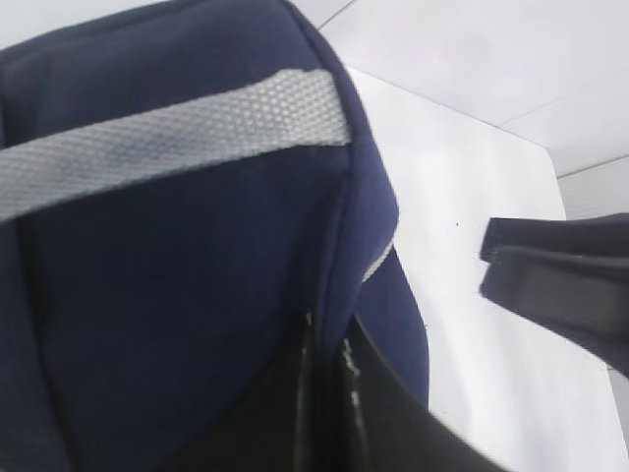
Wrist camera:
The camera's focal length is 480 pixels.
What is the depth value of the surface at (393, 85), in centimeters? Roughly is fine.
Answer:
Looks like 58 centimeters.
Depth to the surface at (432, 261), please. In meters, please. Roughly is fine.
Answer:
Close to 0.54 meters.
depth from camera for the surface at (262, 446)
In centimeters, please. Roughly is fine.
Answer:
7 centimeters.
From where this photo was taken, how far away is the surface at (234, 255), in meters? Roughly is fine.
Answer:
Looks like 0.12 meters.
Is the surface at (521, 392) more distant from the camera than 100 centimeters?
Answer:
no
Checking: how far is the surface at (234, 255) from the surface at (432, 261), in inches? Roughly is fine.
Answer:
Best guess: 18 inches.
